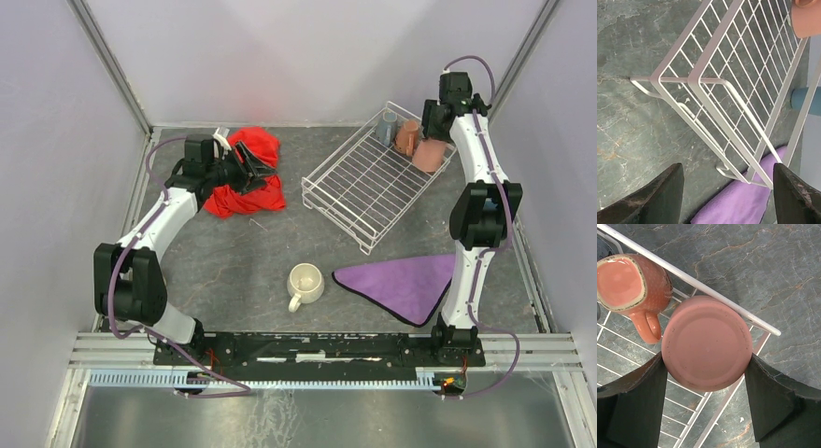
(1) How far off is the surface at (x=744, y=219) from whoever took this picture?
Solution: Its depth is about 54.5 cm.
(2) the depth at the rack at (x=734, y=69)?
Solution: Roughly 48.1 cm from the viewpoint.
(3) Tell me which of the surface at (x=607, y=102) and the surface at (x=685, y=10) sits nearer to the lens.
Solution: The surface at (x=607, y=102) is closest.
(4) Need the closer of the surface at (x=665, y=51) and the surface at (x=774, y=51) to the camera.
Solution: The surface at (x=665, y=51), I think.
